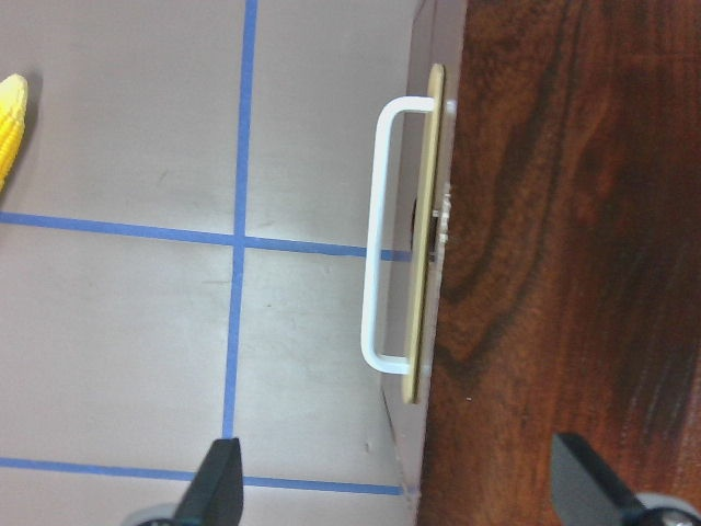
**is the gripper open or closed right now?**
The gripper is open, with its two fingers well apart.

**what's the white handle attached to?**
It's fixed to a narrow gold-coloured strip on the edge of the dark wood-grain panel.

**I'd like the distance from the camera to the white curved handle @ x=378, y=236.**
Roughly 31.1 centimetres

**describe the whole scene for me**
A dark brown wood-grain panel fills the right side, with a white handle on a gold-coloured strip along its edge. To the left is a pale grey surface marked with a grid of blue lines, and part of a yellow corn cob shows at the left edge. Two dark gripper fingers poke in from the bottom.

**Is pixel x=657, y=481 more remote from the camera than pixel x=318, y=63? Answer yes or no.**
No

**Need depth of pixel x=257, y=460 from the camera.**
Roughly 50.4 centimetres

